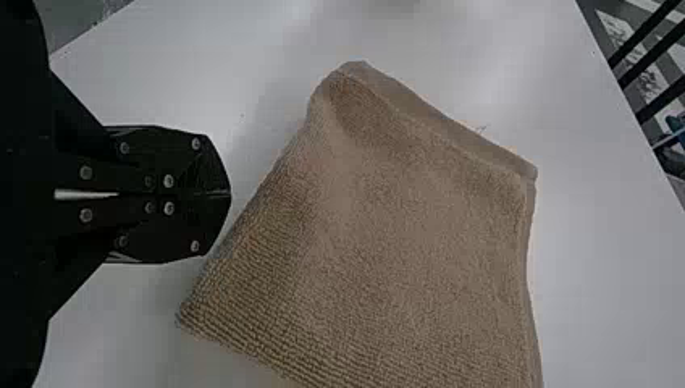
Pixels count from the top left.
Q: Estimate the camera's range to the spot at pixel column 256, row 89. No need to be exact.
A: ~30 cm
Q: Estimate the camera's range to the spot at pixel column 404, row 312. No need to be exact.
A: ~22 cm
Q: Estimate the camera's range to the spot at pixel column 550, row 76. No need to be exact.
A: ~48 cm
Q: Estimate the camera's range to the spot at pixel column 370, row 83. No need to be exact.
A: ~33 cm
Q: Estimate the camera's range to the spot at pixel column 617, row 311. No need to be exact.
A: ~26 cm
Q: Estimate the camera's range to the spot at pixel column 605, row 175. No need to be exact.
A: ~37 cm
